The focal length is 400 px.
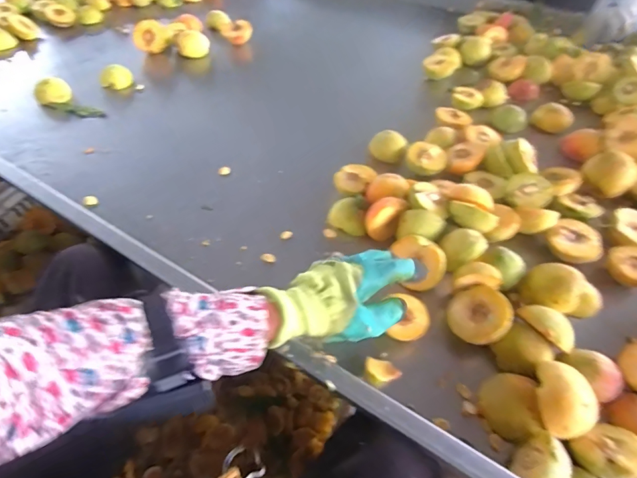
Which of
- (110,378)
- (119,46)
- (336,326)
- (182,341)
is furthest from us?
(119,46)

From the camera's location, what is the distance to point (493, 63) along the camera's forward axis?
857 millimetres

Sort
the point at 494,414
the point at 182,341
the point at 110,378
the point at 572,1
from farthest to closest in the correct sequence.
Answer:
the point at 572,1, the point at 494,414, the point at 182,341, the point at 110,378

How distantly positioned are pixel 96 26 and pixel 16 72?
0.222 m

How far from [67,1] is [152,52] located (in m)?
0.341

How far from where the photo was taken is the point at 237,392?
0.604m

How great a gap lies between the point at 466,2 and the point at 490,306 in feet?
3.354

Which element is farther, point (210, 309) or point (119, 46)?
point (119, 46)

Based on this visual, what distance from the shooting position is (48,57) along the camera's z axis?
0.855 m

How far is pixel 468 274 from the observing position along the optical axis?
473 millimetres

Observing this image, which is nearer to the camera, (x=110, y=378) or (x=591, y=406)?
(x=110, y=378)

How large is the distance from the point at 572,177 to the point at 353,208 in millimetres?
332

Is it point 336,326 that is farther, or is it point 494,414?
point 494,414

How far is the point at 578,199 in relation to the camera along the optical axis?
590mm

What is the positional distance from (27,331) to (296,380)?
430 mm

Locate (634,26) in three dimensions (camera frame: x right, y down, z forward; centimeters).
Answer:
(67.0, -45.3, 85.9)

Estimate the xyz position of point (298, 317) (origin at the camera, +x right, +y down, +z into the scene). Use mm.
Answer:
(-18, 69, 348)

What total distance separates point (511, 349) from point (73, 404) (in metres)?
0.422

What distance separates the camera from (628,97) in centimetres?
75.4

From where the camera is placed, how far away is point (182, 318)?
12.21 inches

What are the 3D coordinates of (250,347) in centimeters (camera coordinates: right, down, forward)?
(-5.6, 9.0, 32.7)

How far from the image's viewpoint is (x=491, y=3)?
1.081m

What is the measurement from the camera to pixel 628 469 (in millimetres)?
355
